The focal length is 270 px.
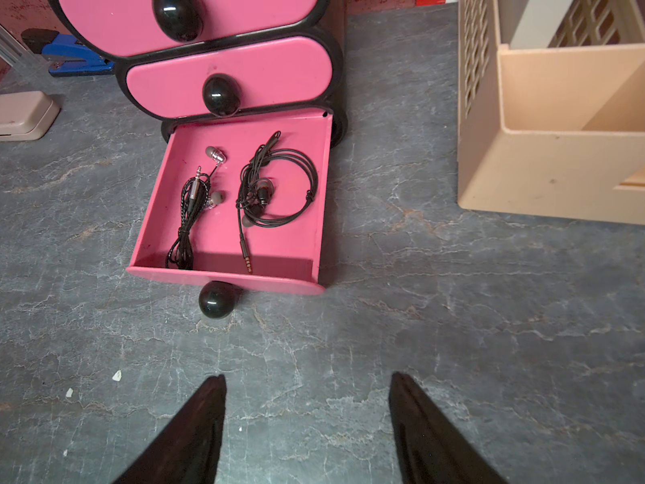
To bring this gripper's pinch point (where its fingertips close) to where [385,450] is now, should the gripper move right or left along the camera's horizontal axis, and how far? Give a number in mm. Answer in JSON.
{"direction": "right", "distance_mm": 49}

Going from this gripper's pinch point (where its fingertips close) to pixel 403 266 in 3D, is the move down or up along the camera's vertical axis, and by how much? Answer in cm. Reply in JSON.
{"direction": "up", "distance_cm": 3.0}

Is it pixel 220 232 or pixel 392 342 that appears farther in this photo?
pixel 220 232

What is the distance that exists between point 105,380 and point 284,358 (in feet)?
0.55

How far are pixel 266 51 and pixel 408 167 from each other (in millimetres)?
163

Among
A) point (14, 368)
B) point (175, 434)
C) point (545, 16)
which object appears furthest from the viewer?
point (14, 368)

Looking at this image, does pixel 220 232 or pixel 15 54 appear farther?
pixel 15 54

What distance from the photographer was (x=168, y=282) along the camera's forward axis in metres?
0.26

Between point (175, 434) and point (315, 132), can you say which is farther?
point (315, 132)

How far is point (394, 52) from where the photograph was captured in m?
0.34

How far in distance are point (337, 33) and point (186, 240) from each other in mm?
209

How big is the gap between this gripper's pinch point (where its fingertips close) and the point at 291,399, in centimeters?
13.4

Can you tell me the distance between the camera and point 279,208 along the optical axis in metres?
0.27

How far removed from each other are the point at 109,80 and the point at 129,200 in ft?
0.84

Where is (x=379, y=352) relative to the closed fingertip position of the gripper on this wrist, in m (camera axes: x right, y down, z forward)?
(0.050, 0.031, 0.121)

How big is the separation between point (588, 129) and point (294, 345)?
10.93 inches

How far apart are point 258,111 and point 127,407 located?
27.0 cm

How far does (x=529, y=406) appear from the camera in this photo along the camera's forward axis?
0.19 m

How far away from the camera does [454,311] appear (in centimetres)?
22.2

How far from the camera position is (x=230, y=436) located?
208mm

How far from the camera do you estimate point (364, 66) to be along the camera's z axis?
13.39 inches

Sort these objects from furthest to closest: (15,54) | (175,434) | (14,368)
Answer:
(15,54)
(14,368)
(175,434)

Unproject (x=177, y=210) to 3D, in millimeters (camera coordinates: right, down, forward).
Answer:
(-155, -31, 276)

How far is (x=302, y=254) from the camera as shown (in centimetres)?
24.8

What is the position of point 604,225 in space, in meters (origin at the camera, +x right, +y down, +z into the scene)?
(0.221, -0.012, 0.232)

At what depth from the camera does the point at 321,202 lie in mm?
227

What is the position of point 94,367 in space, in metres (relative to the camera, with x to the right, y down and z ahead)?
(-0.213, 0.109, 0.240)
